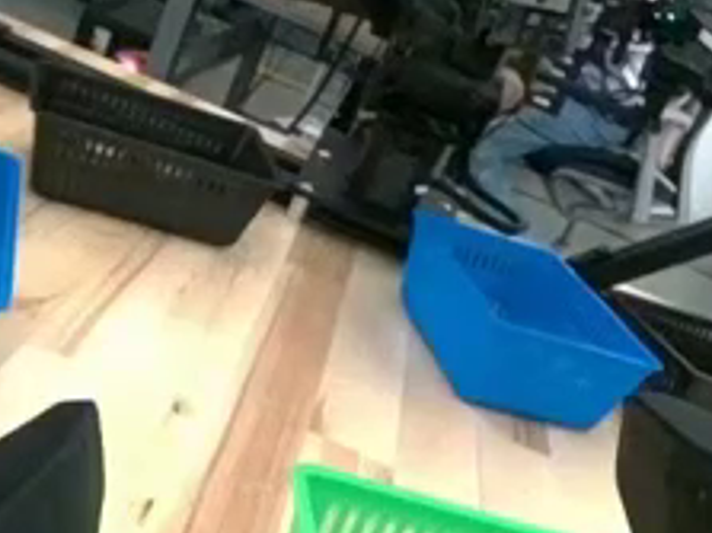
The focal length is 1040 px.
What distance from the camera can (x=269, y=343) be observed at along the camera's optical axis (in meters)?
0.552

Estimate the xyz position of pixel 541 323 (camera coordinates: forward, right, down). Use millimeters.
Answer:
(676, 116, 37)

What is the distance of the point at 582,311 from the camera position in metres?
0.652

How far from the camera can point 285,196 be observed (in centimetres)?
77.7

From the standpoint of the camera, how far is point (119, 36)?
2847 mm

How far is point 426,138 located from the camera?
0.743 meters

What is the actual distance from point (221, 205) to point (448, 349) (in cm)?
15.8

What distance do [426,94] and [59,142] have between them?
0.257 metres

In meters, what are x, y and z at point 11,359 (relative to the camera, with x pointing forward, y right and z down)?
(0.432, -0.148, 0.040)

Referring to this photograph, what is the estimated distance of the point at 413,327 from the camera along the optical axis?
65.5cm

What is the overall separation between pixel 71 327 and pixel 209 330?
0.080 metres

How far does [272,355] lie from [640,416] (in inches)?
17.29

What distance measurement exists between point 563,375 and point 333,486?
276mm

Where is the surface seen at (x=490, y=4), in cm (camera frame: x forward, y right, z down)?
(56.9, 7.1, -14.2)

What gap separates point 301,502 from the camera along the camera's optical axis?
330mm

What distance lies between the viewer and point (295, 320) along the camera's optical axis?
59.0 cm

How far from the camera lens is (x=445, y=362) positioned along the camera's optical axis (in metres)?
0.610

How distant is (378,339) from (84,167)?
0.657 feet
